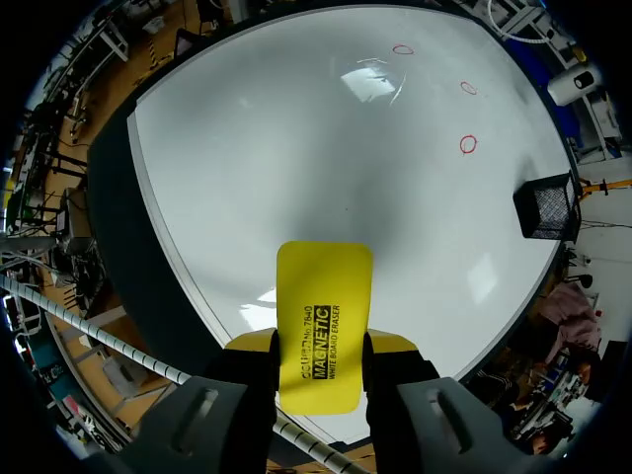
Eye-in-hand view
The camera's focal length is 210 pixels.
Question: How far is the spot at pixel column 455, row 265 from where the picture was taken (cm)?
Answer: 19.0 centimeters or so.

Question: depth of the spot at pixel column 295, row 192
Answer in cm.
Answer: The spot at pixel column 295, row 192 sits about 17.8 centimeters away.

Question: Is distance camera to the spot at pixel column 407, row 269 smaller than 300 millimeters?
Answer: yes

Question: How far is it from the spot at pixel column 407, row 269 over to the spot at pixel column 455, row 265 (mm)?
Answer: Straight line: 63 millimeters.

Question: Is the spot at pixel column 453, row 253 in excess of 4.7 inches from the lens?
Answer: yes

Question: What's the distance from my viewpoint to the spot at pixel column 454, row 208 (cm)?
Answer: About 18.8 centimeters.

